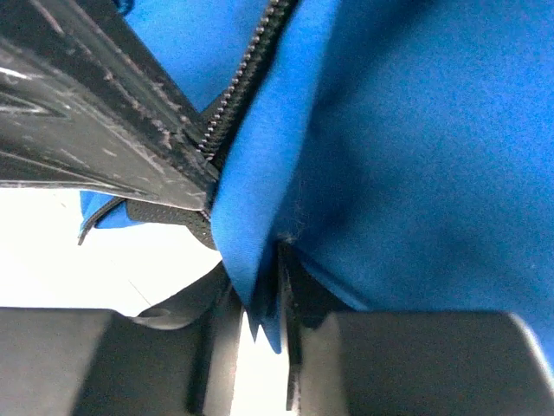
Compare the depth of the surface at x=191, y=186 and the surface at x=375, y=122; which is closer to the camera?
The surface at x=191, y=186.
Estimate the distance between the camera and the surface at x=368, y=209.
5.2 in.
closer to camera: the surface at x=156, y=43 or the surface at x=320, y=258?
The surface at x=320, y=258.
